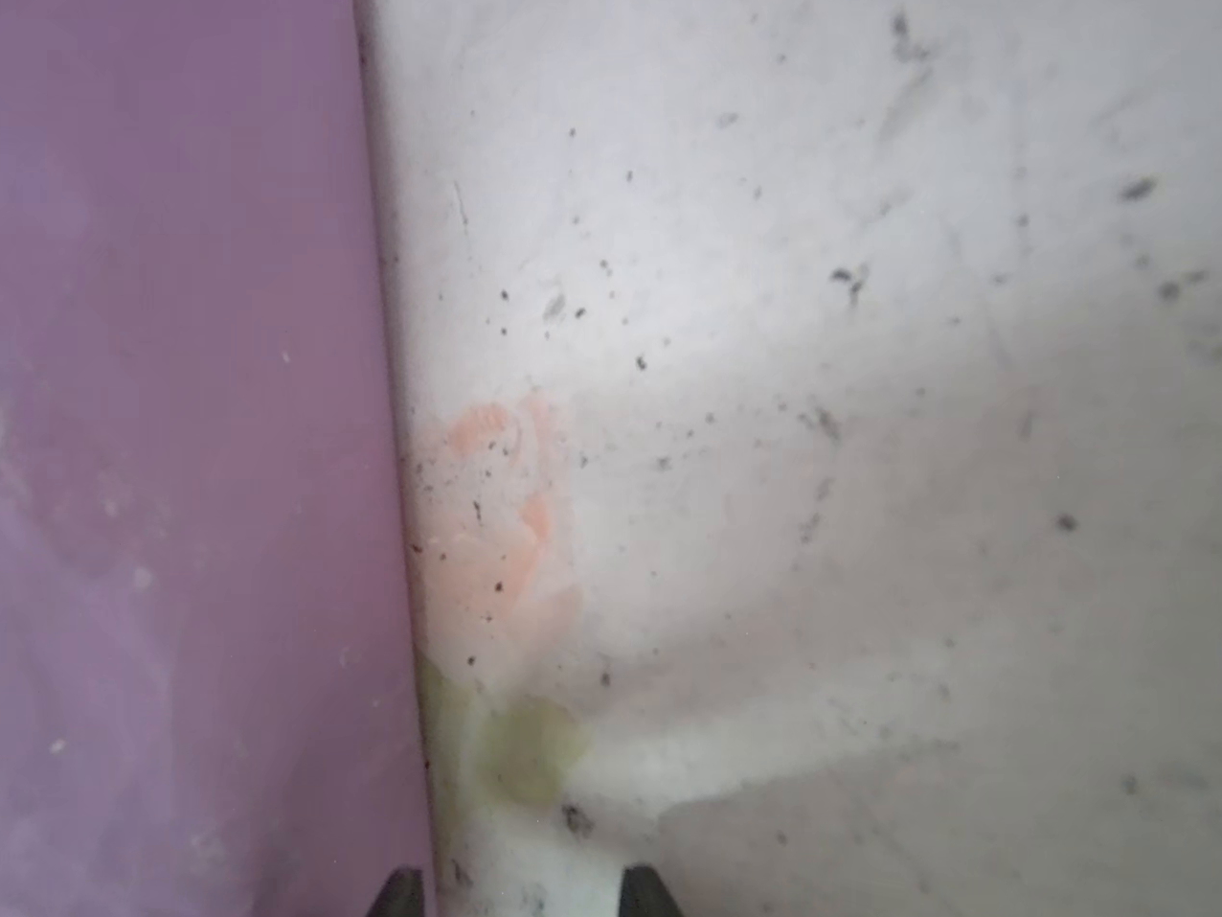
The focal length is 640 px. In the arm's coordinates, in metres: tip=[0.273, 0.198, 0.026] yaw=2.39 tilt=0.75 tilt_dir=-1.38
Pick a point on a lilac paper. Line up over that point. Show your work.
Lilac paper: pixel (35, 480)
Spot straight below the gripper: (571, 856)
Offset right in the picture: about -0.039 m
Offset up in the picture: about 0.058 m
Picture right, in the arm's axes = (cos(yaw), sin(yaw)) = (cos(2.39), sin(2.39)) = (-0.731, 0.683)
Picture up, in the arm's axes = (-sin(yaw), cos(yaw)) = (-0.683, -0.731)
Move = offset right * picture right + offset up * picture up = -0.039 * (-0.731, 0.683) + 0.058 * (-0.683, -0.731) = (-0.011, -0.069) m
New position = tip + move = (0.273, 0.198) + (-0.011, -0.069) = (0.262, 0.129) m
Distance to move = sqrt((-0.011)^2 + (-0.069)^2) = 0.070 m
Lined up already (within 0.02 m)? 0.070 >= 0.02, so no
